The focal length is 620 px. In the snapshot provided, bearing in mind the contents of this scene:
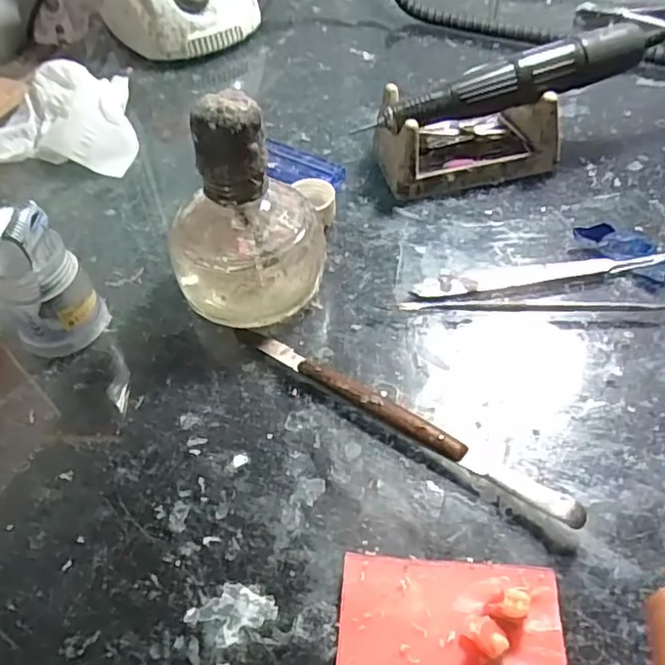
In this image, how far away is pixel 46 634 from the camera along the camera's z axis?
8.75 inches

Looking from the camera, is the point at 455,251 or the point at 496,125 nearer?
the point at 455,251

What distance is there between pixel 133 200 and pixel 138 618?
253 millimetres

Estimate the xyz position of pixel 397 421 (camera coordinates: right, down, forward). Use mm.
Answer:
(27, 38, 262)

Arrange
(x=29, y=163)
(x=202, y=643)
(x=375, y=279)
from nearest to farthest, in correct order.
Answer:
(x=202, y=643)
(x=375, y=279)
(x=29, y=163)

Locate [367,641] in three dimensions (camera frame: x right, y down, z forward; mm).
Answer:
(12, 107, 211)

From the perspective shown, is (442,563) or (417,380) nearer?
(442,563)

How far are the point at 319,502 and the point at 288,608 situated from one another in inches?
1.68

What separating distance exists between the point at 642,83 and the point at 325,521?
14.86 inches

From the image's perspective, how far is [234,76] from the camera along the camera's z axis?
498mm

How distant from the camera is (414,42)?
50.1 centimetres

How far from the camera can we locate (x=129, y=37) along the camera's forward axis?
502 millimetres

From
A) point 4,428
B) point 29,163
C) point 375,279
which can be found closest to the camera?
point 4,428

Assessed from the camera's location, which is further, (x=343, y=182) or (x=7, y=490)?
(x=343, y=182)

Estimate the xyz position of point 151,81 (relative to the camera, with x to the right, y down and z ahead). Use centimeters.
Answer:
(-14.2, -19.5, 48.3)

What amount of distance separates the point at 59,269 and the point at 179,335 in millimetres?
65

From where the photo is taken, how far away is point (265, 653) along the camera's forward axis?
21.3cm

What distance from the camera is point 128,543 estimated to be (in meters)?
0.243

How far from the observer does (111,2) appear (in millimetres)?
499

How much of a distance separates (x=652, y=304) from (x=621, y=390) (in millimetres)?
55

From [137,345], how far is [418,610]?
7.12 inches

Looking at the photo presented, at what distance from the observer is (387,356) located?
295 millimetres

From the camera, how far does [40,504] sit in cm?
25.6
